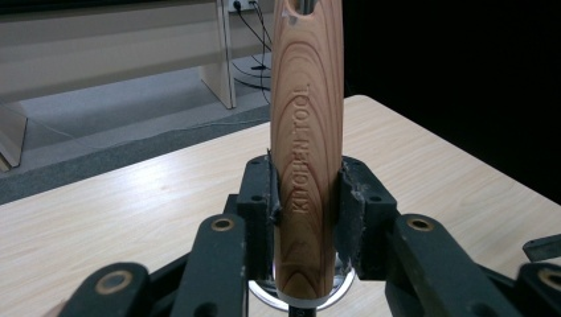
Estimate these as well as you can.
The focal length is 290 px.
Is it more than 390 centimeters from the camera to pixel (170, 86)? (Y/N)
N
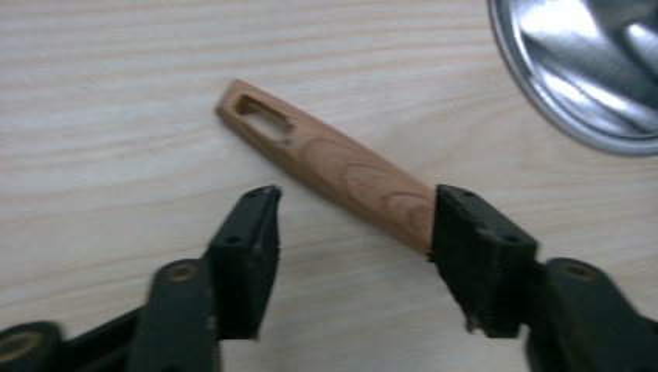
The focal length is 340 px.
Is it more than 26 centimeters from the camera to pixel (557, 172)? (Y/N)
N
